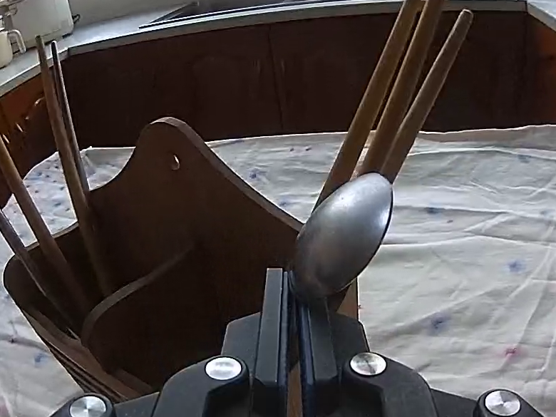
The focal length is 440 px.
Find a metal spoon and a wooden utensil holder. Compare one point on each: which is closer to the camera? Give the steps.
Metal spoon: pixel (342, 236), depth: about 10.4 cm
Wooden utensil holder: pixel (188, 236), depth: about 17.8 cm
Comparison: 10.4 < 17.8
Closer: metal spoon
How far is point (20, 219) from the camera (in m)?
0.476
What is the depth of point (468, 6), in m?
1.022
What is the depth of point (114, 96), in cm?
138.3
